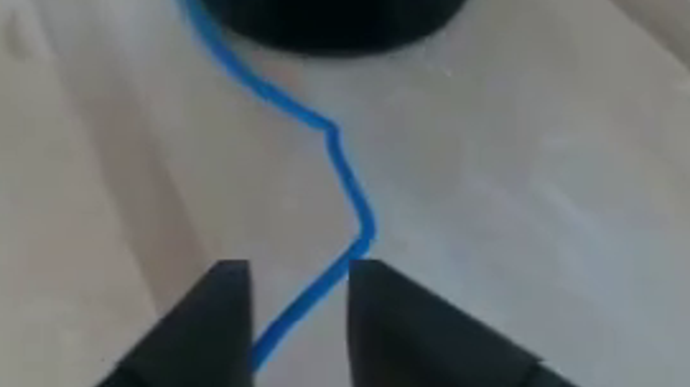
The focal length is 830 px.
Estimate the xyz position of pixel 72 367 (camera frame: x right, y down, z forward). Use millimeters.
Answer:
(-45, 28, 129)

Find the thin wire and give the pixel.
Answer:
(350,179)

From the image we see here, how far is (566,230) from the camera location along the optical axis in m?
0.149

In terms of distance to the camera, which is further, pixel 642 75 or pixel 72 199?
pixel 642 75

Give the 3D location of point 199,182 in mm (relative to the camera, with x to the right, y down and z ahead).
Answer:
(-27, -2, 151)

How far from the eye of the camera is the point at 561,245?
0.147 meters

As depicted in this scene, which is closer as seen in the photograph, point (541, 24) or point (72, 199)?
point (72, 199)

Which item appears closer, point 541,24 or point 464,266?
point 464,266

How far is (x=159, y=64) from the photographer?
0.167 metres

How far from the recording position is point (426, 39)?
0.174 metres

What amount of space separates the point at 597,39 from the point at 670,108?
2.1 cm

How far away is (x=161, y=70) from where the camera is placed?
166mm

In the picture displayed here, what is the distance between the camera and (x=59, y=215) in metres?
0.146

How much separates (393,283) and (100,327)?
60 millimetres

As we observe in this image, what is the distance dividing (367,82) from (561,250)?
50 millimetres

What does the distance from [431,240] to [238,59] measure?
5.7 centimetres

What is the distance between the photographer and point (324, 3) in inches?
6.81

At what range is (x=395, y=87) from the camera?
166 millimetres
